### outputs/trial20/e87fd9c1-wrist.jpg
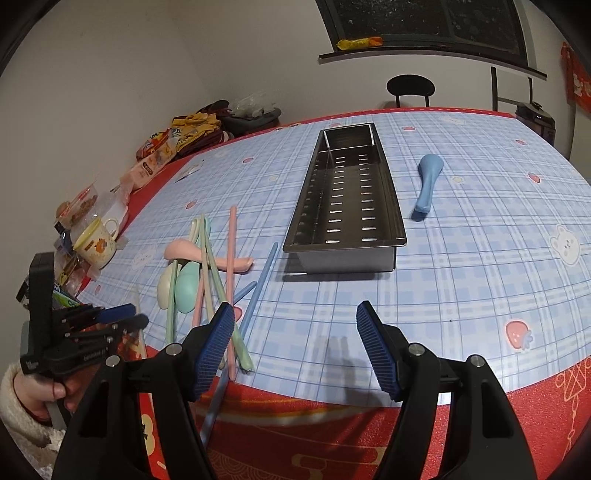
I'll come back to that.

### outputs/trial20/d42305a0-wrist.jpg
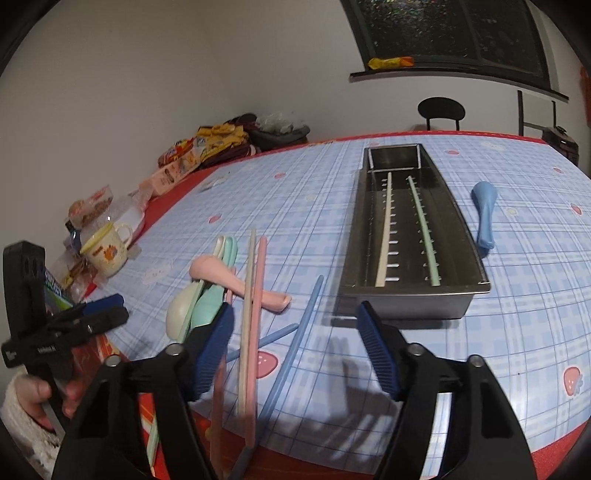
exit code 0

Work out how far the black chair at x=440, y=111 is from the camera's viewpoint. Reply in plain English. Close to 0.768 m.
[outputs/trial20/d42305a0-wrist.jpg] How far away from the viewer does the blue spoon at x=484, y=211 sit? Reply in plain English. That's 0.184 m.
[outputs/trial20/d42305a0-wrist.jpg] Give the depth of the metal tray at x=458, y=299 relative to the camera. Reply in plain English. It's roughly 0.114 m from the lens.
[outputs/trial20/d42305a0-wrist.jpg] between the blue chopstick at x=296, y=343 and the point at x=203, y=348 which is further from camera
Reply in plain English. The blue chopstick at x=296, y=343 is more distant.
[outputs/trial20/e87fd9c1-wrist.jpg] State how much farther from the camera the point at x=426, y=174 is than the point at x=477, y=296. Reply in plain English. Around 0.106 m deeper.
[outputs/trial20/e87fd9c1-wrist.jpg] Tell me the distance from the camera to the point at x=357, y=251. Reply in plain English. The point at x=357, y=251 sits about 0.171 m away.
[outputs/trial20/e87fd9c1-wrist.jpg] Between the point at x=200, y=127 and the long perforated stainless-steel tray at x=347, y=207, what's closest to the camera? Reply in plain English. Should be the long perforated stainless-steel tray at x=347, y=207.
